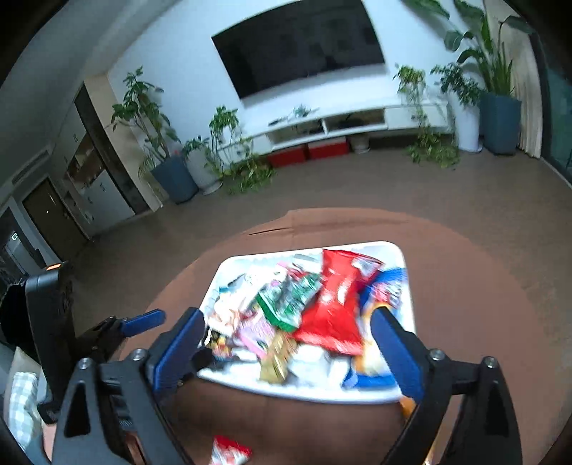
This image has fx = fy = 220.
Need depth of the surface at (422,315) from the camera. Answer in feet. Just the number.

0.7

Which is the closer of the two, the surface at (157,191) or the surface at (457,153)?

surface at (457,153)

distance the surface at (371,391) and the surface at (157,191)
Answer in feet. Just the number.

10.0

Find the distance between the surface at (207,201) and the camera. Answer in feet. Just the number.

6.6

